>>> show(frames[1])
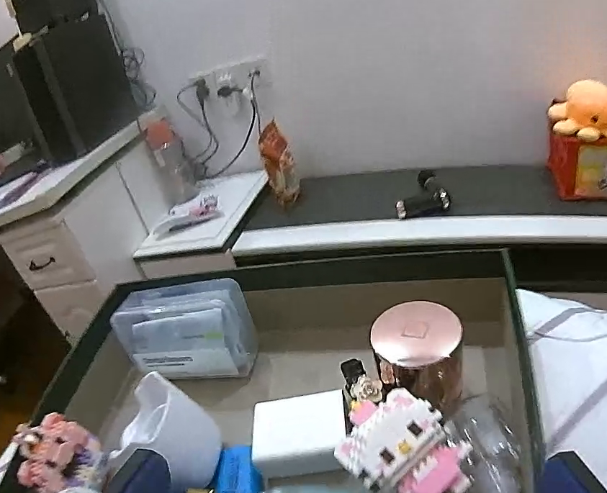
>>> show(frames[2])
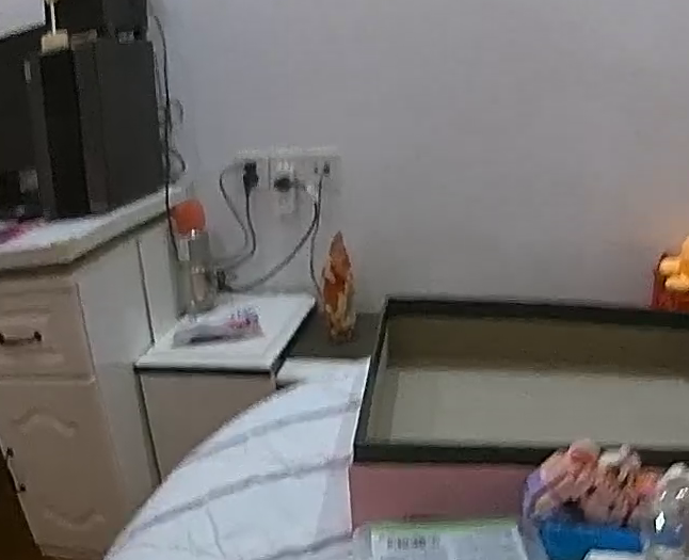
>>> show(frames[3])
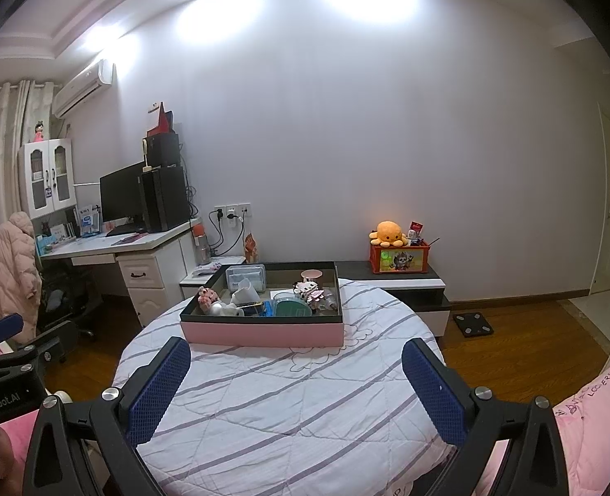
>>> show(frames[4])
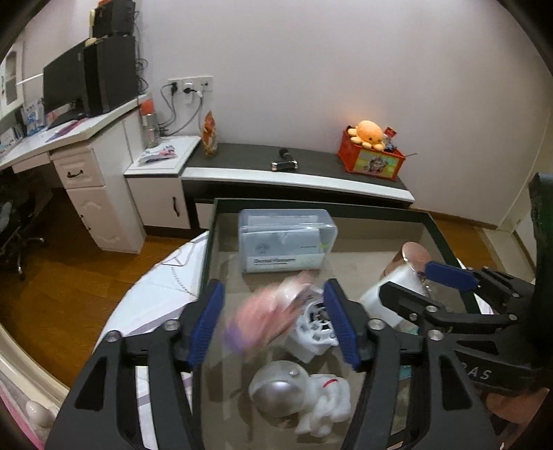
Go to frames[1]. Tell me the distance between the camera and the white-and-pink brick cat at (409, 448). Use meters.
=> ~0.156 m
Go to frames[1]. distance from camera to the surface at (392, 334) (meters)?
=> ~0.211 m
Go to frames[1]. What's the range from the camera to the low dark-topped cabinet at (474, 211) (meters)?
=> ~0.962 m
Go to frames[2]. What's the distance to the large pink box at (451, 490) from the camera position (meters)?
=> ~0.327 m
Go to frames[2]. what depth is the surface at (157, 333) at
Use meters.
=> ~1.411 m
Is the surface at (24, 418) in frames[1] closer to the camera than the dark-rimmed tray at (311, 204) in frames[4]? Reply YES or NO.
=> NO
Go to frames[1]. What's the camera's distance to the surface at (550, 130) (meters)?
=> ~0.996 m
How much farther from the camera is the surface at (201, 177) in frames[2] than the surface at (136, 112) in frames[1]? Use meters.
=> 0.323 m
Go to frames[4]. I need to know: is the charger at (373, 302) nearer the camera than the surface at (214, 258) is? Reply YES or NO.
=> YES
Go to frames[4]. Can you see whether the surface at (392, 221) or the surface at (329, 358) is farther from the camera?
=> The surface at (392, 221)
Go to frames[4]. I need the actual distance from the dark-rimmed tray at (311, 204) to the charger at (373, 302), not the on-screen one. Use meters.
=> ~0.118 m
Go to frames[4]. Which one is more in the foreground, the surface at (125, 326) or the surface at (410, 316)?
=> The surface at (410, 316)
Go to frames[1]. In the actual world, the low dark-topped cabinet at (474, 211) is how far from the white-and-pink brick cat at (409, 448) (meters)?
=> ~0.893 m
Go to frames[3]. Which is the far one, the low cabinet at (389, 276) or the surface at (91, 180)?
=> The surface at (91, 180)
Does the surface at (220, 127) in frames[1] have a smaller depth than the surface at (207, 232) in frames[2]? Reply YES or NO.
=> YES
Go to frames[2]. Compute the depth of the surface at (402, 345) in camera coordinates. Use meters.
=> ~0.547 m
